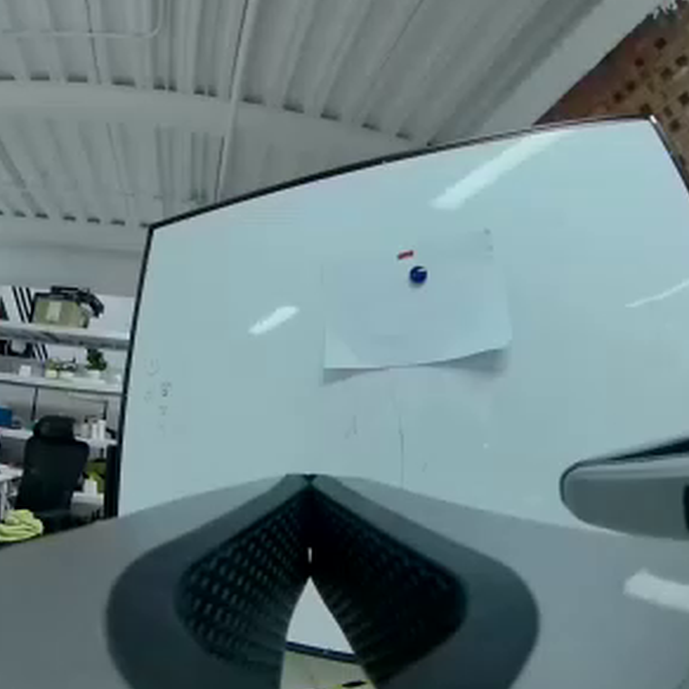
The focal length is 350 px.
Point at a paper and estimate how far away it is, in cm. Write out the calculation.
Pixel: (416, 310)
Edges: (327, 323), (503, 288)
Span in the image = sqrt((503 - 327)^2 + (323 - 288)^2) = 179 px
Physical span ≈ 28.5 cm
Distance = focal length * physical span / span in the image = 350 * 28.5 / 179 = 55.7 cm
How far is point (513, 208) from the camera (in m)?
0.527
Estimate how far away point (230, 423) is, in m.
0.607
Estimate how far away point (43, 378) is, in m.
2.288
